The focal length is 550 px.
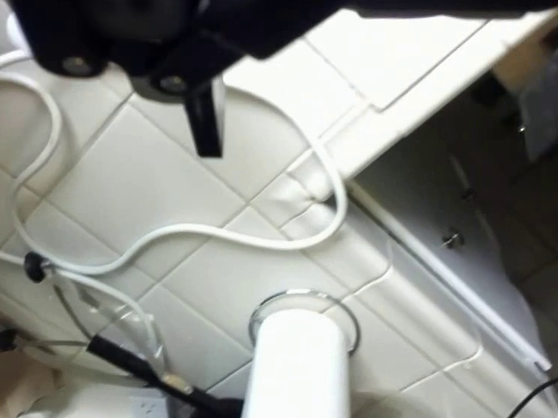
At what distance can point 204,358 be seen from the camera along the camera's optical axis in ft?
1.908

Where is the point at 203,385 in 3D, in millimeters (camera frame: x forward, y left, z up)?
(605, 83, -195)

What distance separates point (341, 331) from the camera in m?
0.538

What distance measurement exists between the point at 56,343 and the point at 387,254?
36.0 cm

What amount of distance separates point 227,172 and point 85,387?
13.85 inches

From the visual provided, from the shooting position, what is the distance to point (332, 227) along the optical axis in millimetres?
467

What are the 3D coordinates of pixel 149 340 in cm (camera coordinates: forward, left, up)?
(56.8, 13.4, -13.6)

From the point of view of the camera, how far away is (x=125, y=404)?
2.143 feet

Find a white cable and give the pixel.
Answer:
(233, 237)

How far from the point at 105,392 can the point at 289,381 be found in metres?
0.278

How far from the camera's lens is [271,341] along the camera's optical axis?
0.515 metres

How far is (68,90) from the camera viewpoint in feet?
1.428

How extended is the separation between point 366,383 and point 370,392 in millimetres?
14

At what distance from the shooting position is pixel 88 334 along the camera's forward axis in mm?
579

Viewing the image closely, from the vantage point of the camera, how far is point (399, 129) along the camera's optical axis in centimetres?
42.7
